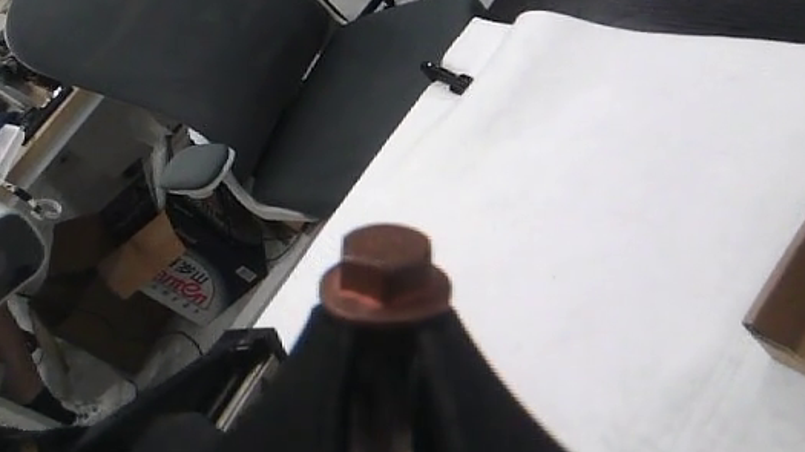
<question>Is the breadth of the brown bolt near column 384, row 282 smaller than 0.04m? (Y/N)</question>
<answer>Y</answer>
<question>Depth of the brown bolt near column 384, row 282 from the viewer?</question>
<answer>The camera is 10.7cm from the brown bolt near column 384, row 282.</answer>
